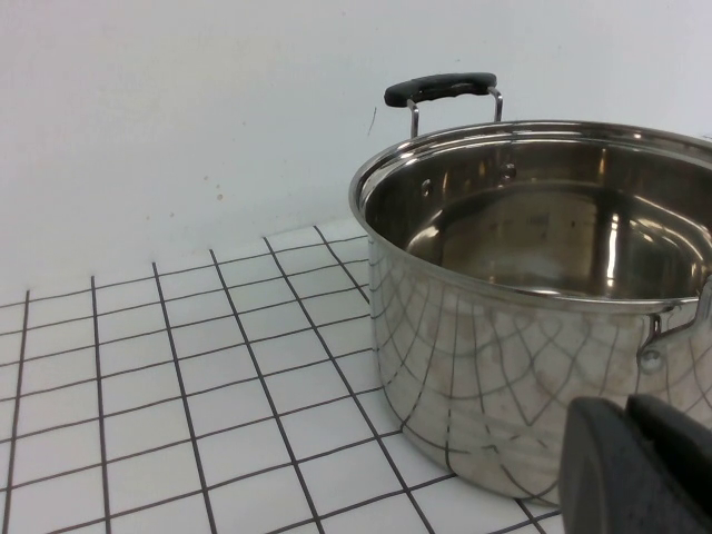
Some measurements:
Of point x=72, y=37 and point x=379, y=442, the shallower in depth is point x=379, y=442.
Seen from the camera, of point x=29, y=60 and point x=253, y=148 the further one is point x=253, y=148.
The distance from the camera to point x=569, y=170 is 0.437 meters.
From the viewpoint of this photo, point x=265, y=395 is 0.417 meters away.
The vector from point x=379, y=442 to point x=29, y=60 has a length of 0.346 meters.
